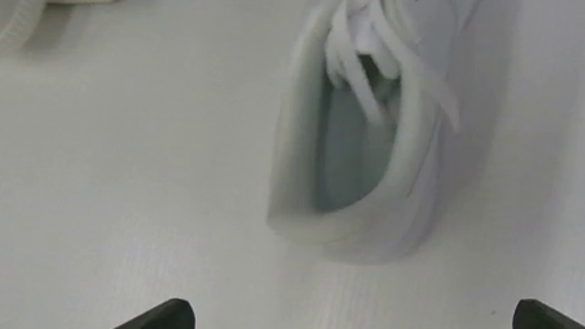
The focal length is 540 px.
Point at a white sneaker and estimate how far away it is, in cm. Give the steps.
Pixel: (368, 95)
Edge pixels: (294, 46), (447, 87)
Size in the image = √((447 − 294)² + (87 − 46)²) = 158 px
Physical size ≈ 6.9 cm
Depth = focal length × physical size ÷ size in the image = 540 × 6.9 ÷ 158 = 23.6 cm
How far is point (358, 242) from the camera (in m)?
0.226
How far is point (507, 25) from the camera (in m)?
0.310
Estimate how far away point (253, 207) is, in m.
0.342
